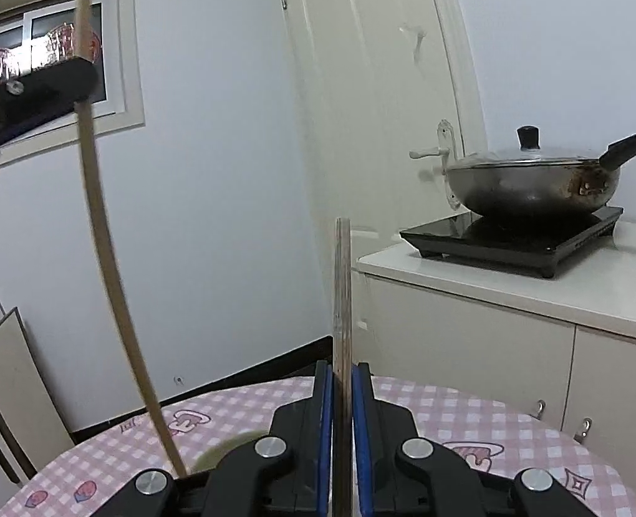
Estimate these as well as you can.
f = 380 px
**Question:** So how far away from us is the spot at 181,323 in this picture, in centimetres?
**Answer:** Somewhere near 154.6 cm.

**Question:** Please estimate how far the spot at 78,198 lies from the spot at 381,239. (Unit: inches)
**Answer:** It comes to 46.5 in.

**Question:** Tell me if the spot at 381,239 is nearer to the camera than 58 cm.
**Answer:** no

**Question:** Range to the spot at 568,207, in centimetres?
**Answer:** Approximately 46.0 cm.

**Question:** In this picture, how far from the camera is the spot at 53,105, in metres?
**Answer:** Looks like 0.108 m.

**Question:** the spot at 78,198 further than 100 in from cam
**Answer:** no

